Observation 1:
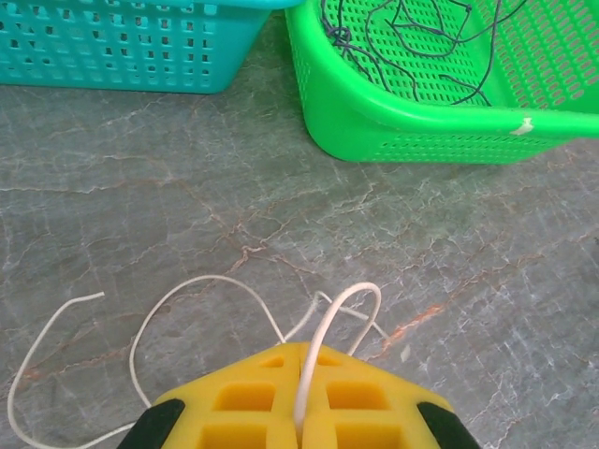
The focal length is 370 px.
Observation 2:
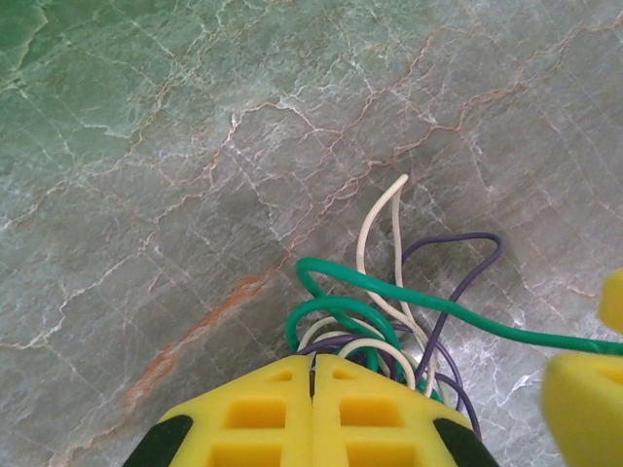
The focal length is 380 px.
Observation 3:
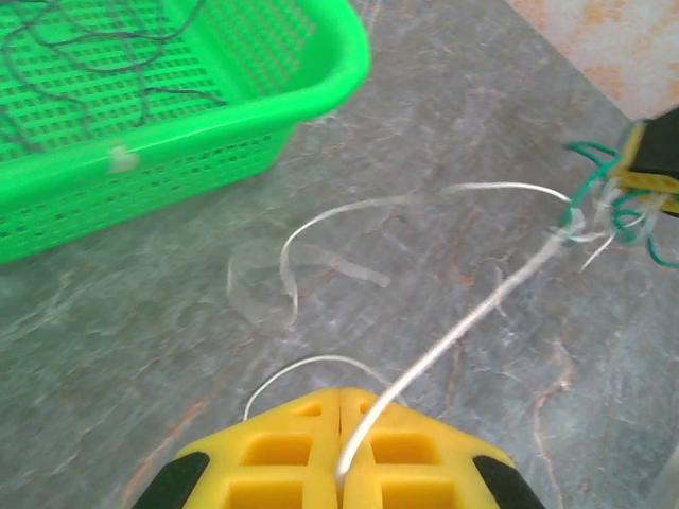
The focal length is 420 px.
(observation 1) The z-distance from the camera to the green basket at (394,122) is 17.1 centimeters.
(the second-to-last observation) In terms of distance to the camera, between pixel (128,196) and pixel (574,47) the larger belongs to pixel (574,47).
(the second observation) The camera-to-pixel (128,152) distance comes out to 10.8 centimeters.
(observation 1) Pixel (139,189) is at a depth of 22.2 centimeters.
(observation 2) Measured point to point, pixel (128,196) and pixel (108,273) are 2.3 centimeters apart.
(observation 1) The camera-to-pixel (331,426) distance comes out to 5.7 centimeters.
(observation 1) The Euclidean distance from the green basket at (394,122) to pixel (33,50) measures 18.6 centimeters.
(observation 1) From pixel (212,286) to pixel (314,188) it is 9.6 centimeters.
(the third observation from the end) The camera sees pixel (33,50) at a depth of 18.7 centimeters.
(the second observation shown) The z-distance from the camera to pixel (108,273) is 10.7 centimeters.
